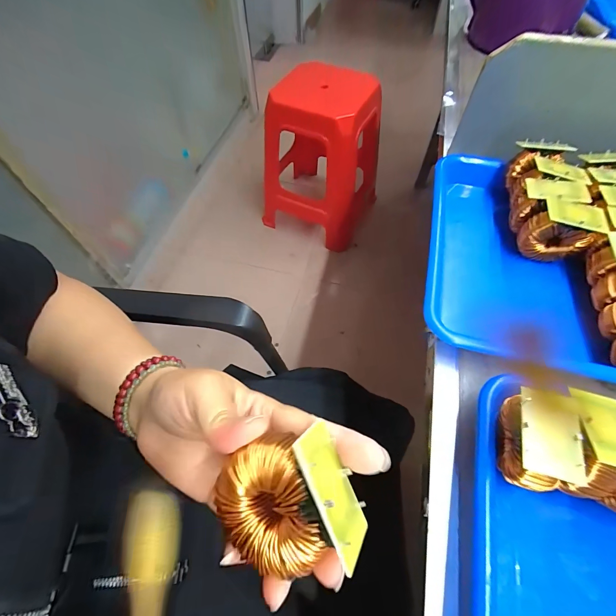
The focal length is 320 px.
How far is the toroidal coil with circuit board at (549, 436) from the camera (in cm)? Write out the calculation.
Endpoints: (537, 389), (537, 476)
Actual size ≈ 5.5 cm
Size in the image = 476 − 389 = 87 px
Distance from the camera = focal length × actual size / size in the image = 320 × 5.5 / 87 = 20.2 cm
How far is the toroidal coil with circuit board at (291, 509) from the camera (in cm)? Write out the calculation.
Endpoints: (291, 436), (291, 580)
Actual size ≈ 6.4 cm
Size in the image = 580 − 436 = 144 px
Distance from the camera = focal length × actual size / size in the image = 320 × 6.4 / 144 = 14.2 cm
